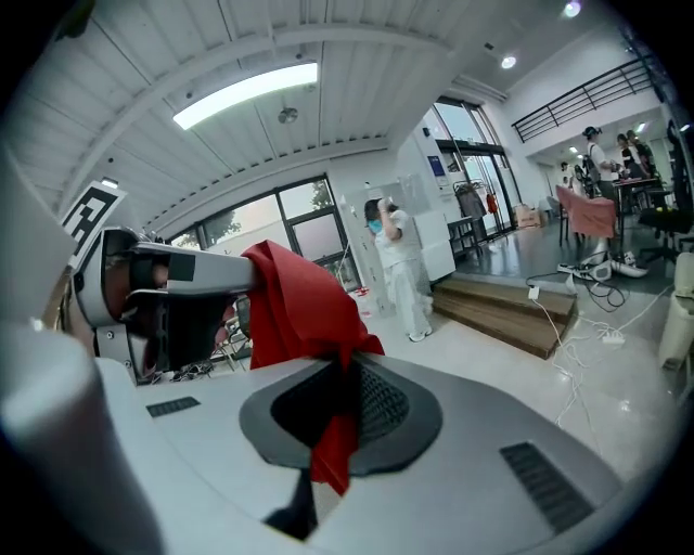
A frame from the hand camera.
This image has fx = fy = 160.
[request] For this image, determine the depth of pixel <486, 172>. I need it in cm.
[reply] 312.3 cm
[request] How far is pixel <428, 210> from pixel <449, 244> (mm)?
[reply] 618 mm
